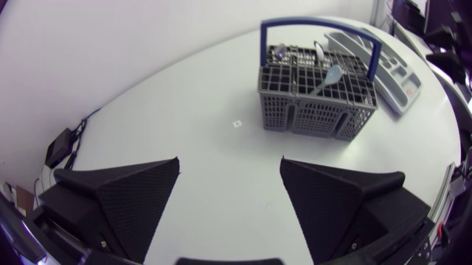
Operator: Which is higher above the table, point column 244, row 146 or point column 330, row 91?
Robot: It's point column 330, row 91.
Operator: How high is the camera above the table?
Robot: It's 0.314 meters up.
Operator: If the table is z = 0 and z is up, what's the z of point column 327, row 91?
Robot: It's 0.120 meters up.
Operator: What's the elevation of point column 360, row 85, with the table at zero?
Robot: It's 0.123 meters up.
